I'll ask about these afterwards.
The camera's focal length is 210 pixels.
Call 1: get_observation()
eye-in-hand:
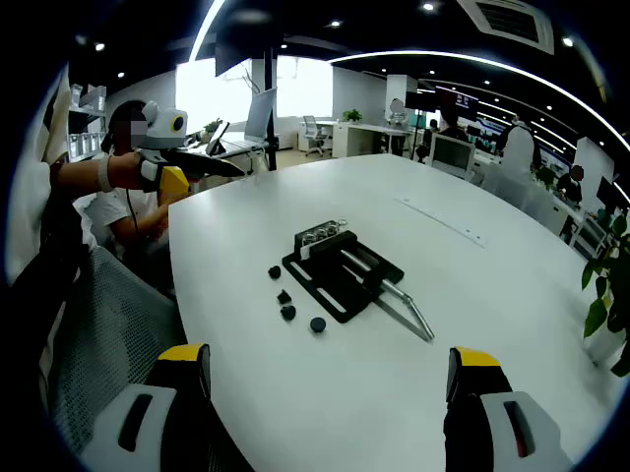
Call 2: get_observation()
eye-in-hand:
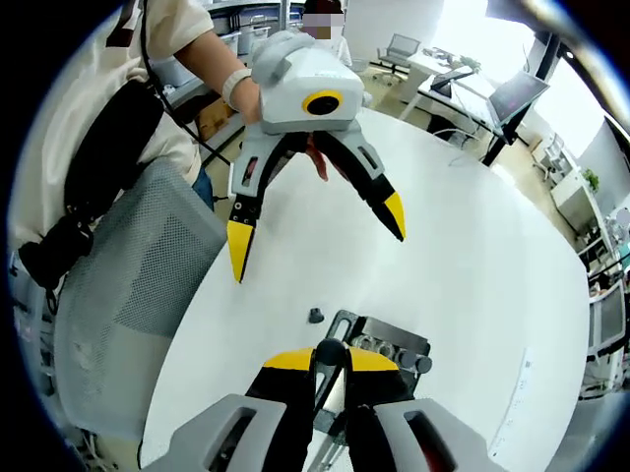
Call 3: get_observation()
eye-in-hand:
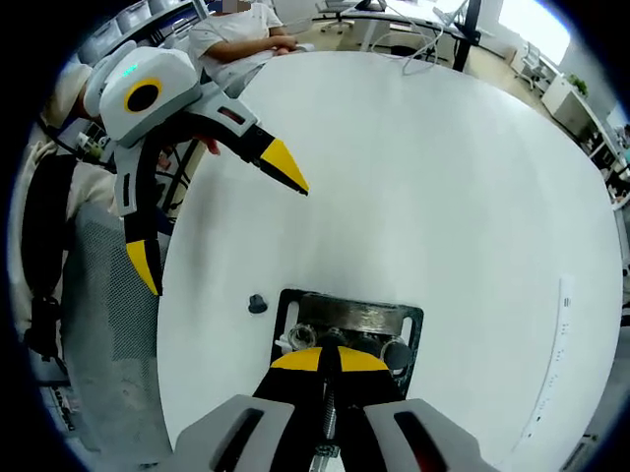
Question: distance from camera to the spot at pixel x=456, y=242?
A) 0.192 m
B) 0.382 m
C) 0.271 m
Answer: A)

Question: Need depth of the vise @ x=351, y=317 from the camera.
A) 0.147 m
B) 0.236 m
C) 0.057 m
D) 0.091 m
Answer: A)

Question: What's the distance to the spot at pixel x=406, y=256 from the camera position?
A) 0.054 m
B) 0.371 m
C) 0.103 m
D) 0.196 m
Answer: D)

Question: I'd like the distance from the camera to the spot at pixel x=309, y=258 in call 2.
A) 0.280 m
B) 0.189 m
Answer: A)

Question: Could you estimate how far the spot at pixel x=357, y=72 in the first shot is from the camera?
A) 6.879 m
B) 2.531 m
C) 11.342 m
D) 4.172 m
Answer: D)

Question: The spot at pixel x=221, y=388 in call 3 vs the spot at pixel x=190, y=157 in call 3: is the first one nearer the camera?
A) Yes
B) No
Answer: A)

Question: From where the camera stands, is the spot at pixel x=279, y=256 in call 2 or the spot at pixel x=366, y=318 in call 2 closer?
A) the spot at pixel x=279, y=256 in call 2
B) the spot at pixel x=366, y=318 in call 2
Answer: B)

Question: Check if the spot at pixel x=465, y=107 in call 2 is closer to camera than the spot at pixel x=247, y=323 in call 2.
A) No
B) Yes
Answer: A)

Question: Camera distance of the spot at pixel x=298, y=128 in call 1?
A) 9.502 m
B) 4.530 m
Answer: B)

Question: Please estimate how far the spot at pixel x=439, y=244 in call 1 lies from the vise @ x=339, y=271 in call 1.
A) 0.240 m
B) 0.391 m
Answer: A)

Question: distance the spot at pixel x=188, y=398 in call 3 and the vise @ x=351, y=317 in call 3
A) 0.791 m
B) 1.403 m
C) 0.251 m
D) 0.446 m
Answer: C)

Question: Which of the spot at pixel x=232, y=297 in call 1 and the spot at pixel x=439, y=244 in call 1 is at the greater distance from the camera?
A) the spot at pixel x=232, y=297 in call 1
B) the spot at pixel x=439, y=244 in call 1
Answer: B)

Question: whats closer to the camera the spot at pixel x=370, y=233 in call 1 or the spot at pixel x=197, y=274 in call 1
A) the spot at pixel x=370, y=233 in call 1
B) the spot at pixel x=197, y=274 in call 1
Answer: B)

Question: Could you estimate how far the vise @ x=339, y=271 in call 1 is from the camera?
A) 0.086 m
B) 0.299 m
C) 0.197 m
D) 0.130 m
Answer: B)

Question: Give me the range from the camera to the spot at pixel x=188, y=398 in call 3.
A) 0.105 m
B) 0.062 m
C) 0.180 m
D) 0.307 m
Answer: C)

